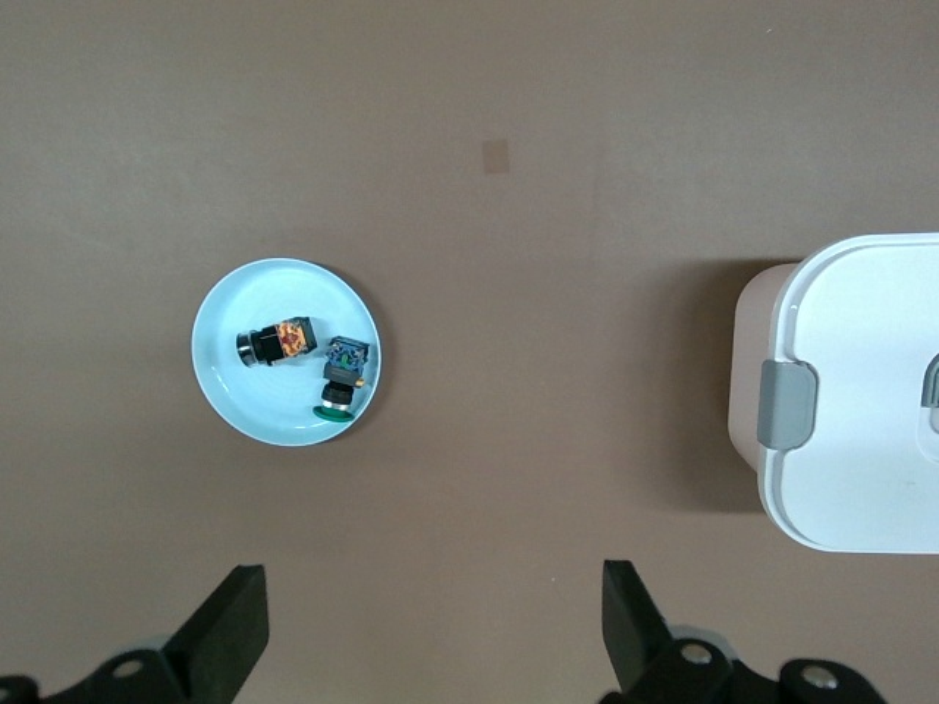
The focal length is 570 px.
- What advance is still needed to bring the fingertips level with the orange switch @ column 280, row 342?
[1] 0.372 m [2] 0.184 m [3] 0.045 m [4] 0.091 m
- 1
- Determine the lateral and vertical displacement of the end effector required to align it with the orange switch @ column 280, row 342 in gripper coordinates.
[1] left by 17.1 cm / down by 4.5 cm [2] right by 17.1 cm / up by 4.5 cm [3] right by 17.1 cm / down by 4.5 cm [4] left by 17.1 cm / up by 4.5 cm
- 4
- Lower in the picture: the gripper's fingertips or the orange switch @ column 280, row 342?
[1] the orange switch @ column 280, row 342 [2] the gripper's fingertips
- 2
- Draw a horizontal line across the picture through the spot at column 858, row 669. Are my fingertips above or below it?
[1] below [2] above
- 2
